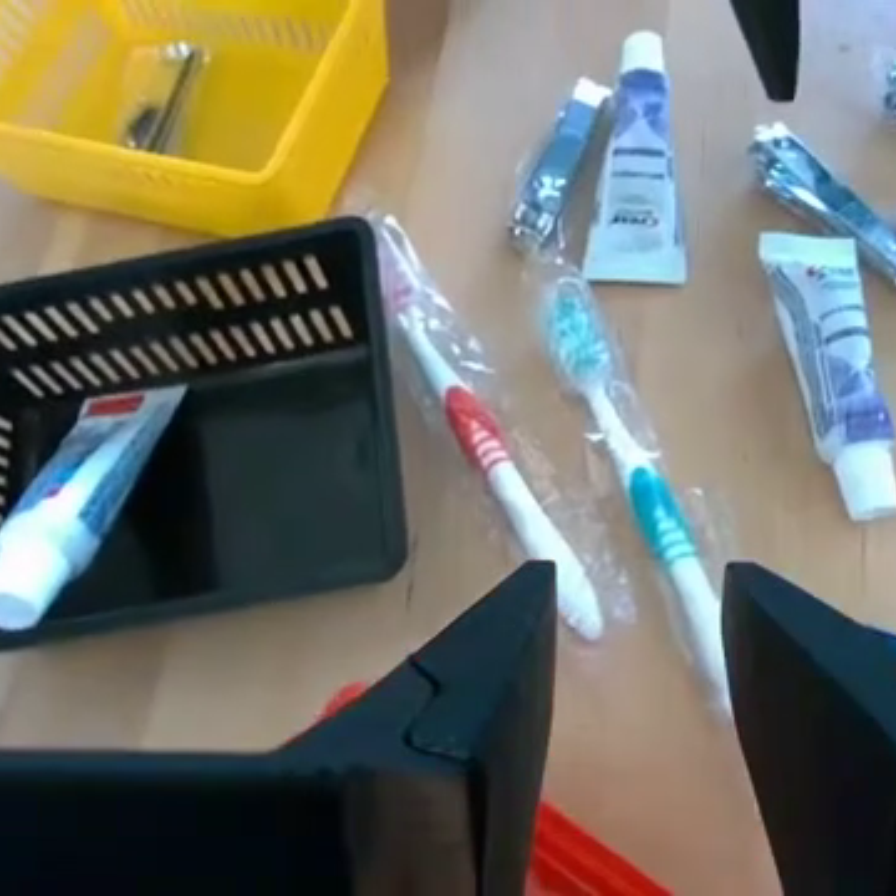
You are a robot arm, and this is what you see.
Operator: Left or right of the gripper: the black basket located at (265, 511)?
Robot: left
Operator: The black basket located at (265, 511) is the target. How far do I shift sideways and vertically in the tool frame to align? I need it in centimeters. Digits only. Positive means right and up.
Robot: [-10.9, -5.3]
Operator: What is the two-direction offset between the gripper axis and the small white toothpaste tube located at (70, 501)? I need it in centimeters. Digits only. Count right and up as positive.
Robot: [-14.7, -3.3]
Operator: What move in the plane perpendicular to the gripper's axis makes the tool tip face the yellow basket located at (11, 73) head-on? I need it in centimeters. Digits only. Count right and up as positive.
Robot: [-22.2, 8.9]
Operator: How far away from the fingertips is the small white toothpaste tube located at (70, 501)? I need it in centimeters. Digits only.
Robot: 18.6
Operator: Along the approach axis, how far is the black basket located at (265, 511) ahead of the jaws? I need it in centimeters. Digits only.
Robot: 14.7
